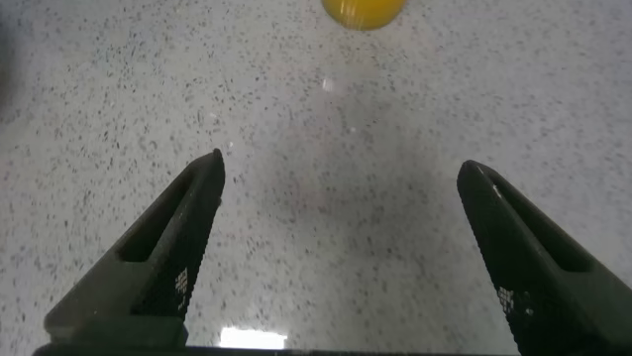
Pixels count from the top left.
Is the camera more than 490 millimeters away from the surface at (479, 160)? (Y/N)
N
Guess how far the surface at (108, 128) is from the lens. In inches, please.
9.4 inches
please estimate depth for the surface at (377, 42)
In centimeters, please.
26.2 centimeters
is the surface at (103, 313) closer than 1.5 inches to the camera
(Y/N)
N
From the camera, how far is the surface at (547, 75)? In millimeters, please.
262 millimeters
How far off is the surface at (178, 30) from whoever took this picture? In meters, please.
0.257 meters
